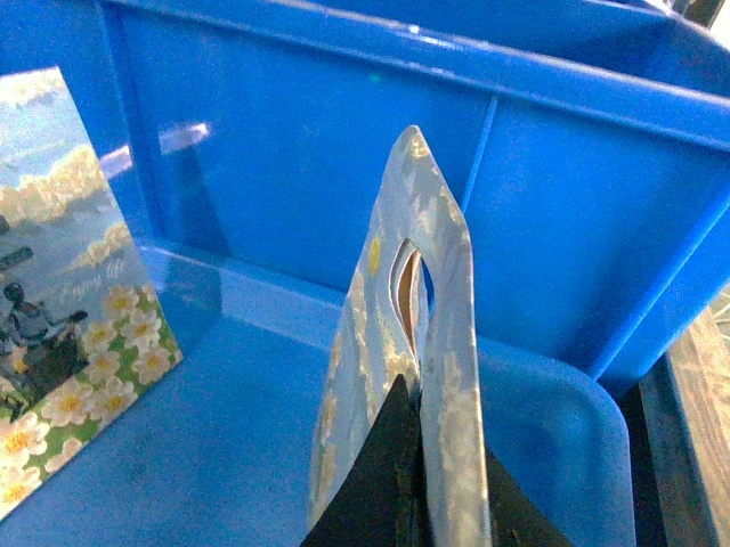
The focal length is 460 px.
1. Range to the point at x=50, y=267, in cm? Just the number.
19.1
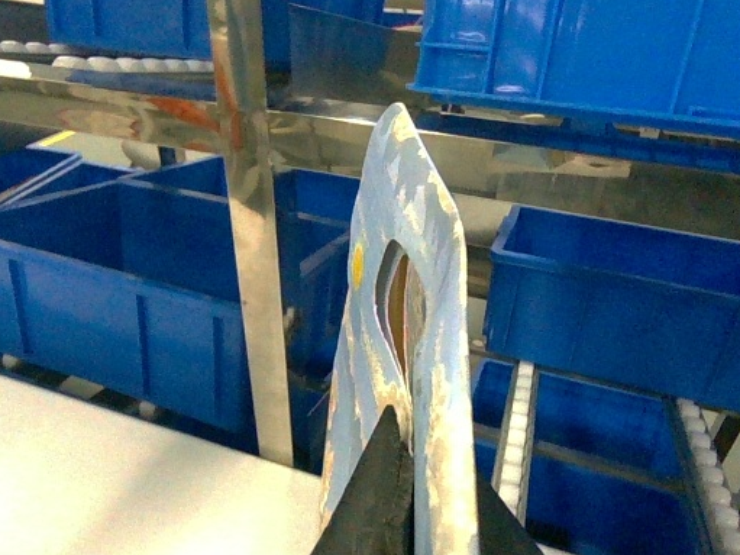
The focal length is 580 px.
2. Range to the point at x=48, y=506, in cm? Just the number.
52.4
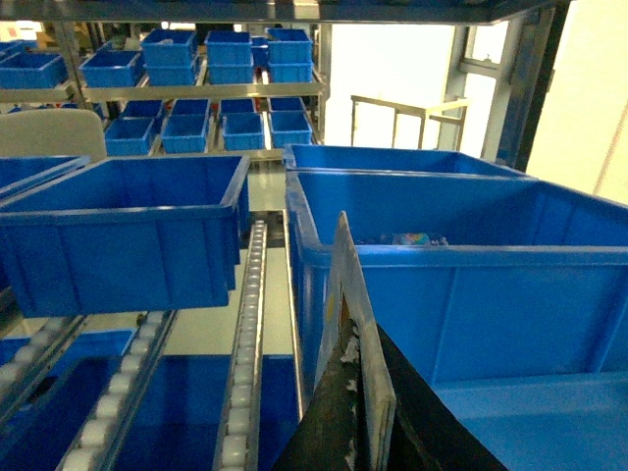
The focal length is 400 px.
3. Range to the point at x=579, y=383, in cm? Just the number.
44.6
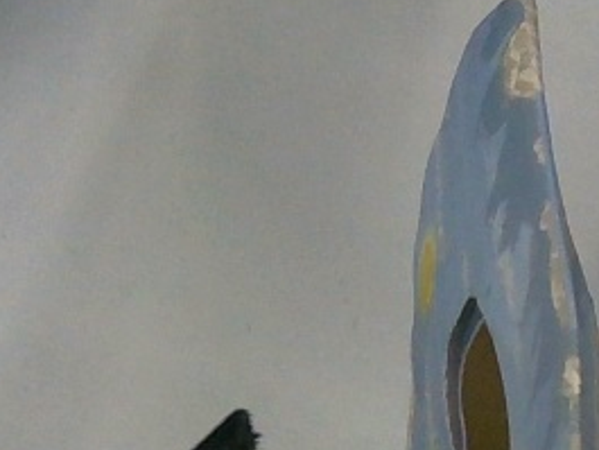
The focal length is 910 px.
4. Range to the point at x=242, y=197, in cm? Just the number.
29.4
